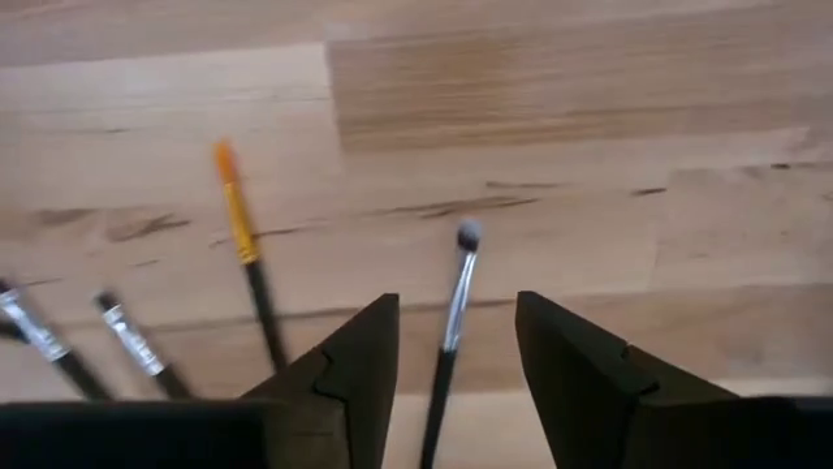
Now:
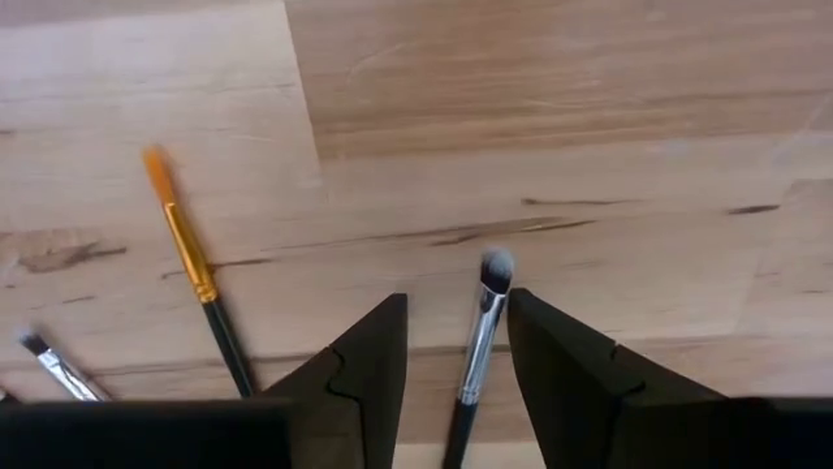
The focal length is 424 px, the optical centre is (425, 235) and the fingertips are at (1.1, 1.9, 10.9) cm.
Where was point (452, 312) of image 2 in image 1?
[436, 272]
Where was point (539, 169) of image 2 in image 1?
[497, 161]
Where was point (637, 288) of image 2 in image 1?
[571, 253]
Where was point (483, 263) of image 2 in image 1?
[459, 232]
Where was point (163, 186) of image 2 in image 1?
[226, 171]
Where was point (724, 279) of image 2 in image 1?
[634, 246]
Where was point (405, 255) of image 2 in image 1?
[401, 226]
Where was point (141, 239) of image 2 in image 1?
[202, 212]
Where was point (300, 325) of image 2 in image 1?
[321, 283]
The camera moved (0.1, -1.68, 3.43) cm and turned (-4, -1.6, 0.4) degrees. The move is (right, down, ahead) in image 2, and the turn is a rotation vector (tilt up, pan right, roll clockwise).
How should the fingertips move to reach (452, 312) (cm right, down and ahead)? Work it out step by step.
Same point in image 1: (436, 272)
Lens distortion: small
Without the rotation = (436, 272) rotated by (4, 1.6, -0.4) degrees = (448, 242)
Shift in y = 242 − 312 = -70 px
Pixels from centre = 242 − 235 = 7 px
Depth = (focal length × move down − pixels from centre × move ahead) ÷ shift = (424 × (-1.68) − 7 × 3.43) ÷ (-70) = (-712.32 − 24.01) ÷ (-70) = -736.33 ÷ (-70) = 10.5 cm
Right of the camera = (x − centre x) × depth ÷ focal length = (452 − 425) × 10.5 ÷ 424 = 0.7 cm
Down from the camera = (y − centre y) × depth ÷ focal length = (312 − 235) × 10.5 ÷ 424 = 1.9 cm
From the fingertips = (right, down, depth) − fingertips = (0.7, 1.9, 10.5) − (1.1, 1.9, 10.9) = (-0.4, 0.0, -0.4) cm
Is that point where the fingertips would close? yes
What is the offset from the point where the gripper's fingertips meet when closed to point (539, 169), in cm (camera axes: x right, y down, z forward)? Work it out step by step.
Same point in image 1: (497, 161)
Lens distortion: small
Without the rotation = (497, 161) rotated by (4, 1.6, -0.4) degrees = (510, 129)
Shift in y = 129 − 169 = -40 px
Pixels from centre = 129 − 235 = -106 px
Depth = (focal length × move down − pixels from centre × move ahead) ÷ shift = (424 × (-1.68) − (-106) × 3.43) ÷ (-40) = (-712.32 − (-363.58)) ÷ (-40) = -348.74 ÷ (-40) = 8.7 cm
Right of the camera = (x − centre x) × depth ÷ focal length = (539 − 425) × 8.7 ÷ 424 = 2.3 cm
Down from the camera = (y − centre y) × depth ÷ focal length = (169 − 235) × 8.7 ÷ 424 = -1.4 cm
From the fingertips = (right, down, depth) − fingertips = (2.3, -1.4, 8.7) − (1.1, 1.9, 10.9) = (1.2, -3.3, -2.2) cm
Is that point where the fingertips would close? no
